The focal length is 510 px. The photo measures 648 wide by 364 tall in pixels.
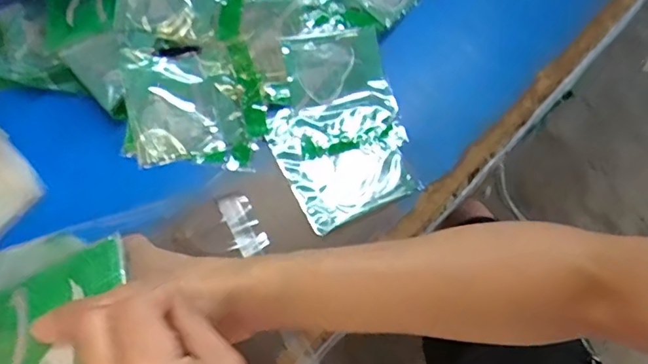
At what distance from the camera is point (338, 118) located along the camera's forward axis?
0.519m

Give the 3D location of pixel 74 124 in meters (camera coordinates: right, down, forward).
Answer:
(-0.257, -0.060, 0.522)

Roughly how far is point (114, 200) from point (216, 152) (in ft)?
0.353

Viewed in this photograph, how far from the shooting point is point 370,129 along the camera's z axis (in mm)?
511

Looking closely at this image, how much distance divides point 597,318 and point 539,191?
1.075m

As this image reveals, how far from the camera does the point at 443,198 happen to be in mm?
489

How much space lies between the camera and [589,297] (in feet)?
1.063

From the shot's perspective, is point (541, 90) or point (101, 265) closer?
point (101, 265)

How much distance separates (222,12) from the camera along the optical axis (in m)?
0.531

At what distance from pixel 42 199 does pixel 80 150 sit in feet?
0.197

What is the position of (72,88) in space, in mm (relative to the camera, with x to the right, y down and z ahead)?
(-275, -103, 553)

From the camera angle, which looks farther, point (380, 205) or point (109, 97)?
point (109, 97)

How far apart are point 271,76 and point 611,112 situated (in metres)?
1.165

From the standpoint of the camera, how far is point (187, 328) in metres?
0.285

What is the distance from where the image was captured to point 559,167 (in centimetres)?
132.6

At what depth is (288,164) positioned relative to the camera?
500mm

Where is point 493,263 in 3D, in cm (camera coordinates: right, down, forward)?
(11.7, 5.6, 34.7)

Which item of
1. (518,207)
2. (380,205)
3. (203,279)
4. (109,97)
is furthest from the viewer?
(518,207)

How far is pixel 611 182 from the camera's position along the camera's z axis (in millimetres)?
1299

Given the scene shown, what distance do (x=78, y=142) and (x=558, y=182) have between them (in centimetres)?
118.3

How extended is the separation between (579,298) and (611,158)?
111.3 cm

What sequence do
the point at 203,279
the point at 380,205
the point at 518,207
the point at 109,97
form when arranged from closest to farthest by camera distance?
the point at 203,279, the point at 380,205, the point at 109,97, the point at 518,207

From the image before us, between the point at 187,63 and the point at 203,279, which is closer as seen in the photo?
the point at 203,279
